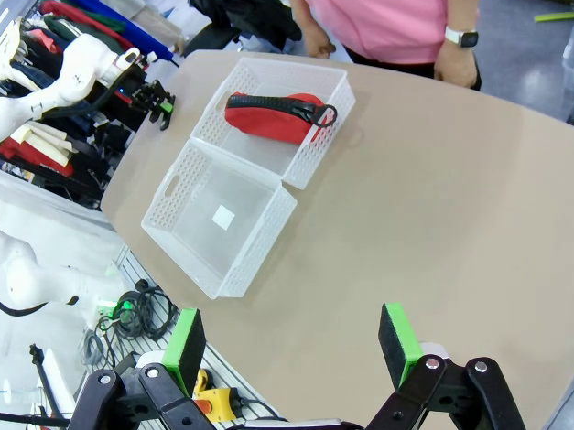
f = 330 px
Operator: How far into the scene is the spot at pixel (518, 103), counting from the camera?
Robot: It's roughly 123.4 cm from the lens.
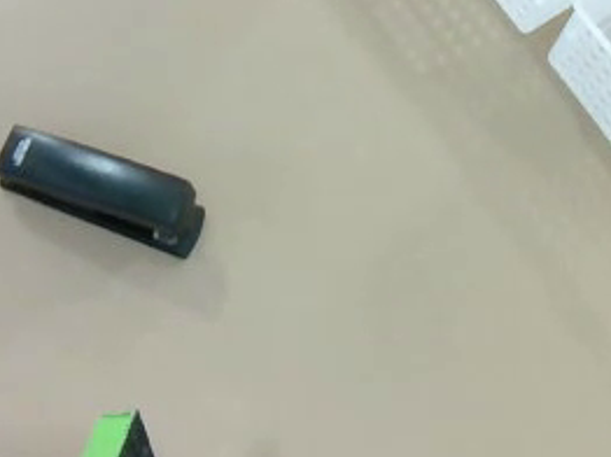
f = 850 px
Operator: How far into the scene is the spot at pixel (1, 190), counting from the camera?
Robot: It's roughly 48.0 cm from the lens.
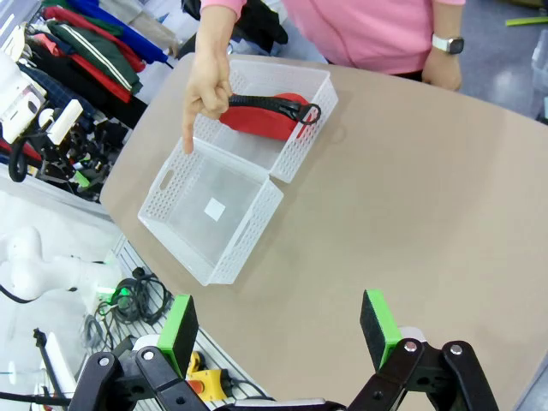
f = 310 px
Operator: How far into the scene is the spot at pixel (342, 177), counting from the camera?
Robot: It's roughly 51.2 cm from the lens.
